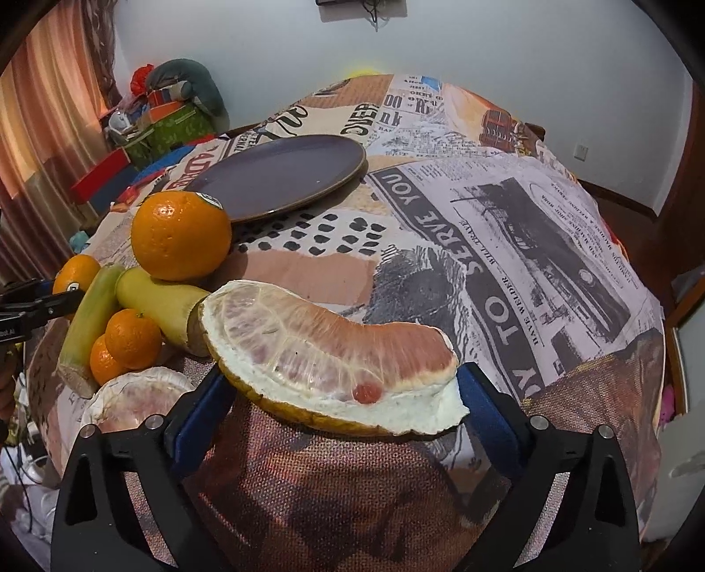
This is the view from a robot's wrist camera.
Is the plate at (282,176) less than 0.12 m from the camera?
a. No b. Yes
a
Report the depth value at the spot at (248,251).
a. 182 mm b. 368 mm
a
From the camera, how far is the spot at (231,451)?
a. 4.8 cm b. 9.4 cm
b
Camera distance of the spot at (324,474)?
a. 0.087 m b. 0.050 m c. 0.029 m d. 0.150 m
a
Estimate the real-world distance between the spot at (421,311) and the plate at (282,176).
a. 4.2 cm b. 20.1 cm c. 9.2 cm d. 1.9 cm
b
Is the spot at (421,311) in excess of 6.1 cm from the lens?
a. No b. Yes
b
